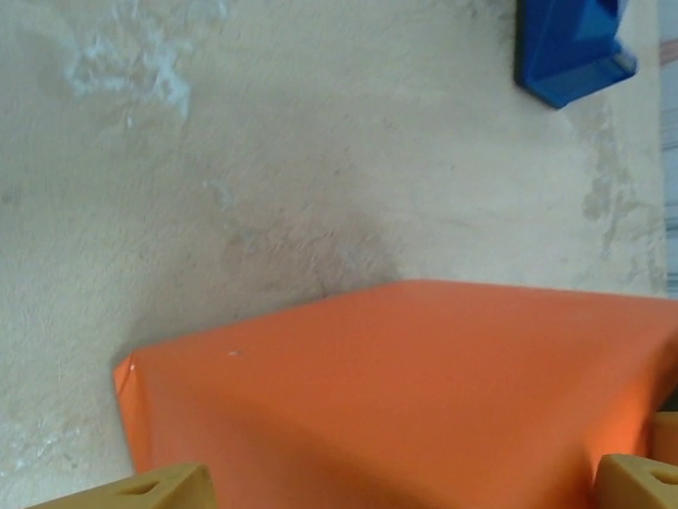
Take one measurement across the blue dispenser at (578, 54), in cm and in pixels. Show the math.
Actual size: about 7.7 cm
Edges: (515, 54), (631, 54)
Apparent size = 631 - 515 = 116 px
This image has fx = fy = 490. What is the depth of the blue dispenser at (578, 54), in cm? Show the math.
Depth = focal length * actual size / apparent size = 490 * 7.7 / 116 = 32.5 cm
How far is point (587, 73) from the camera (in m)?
0.334
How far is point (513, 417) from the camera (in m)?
0.104
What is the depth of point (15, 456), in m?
0.157
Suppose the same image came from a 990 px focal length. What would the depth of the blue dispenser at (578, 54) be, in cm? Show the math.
Depth = focal length * actual size / apparent size = 990 * 7.7 / 116 = 65.7 cm
